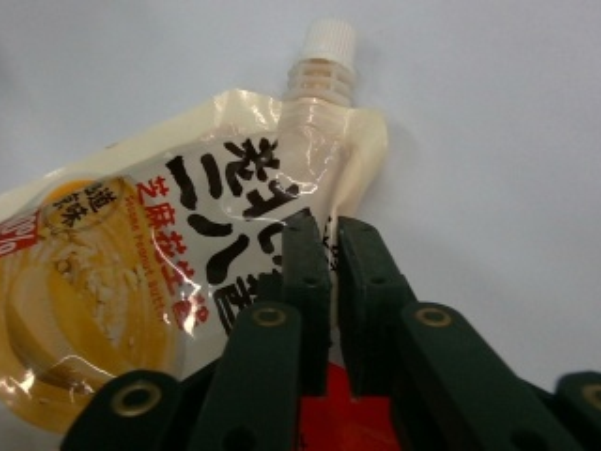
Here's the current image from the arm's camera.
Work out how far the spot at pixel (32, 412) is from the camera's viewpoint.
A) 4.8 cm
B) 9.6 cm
B
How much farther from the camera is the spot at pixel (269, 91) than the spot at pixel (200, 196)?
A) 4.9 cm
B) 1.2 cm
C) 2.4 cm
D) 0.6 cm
C
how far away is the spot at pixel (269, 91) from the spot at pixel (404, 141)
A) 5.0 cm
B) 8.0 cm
A
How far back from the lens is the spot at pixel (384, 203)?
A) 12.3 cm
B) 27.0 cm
A
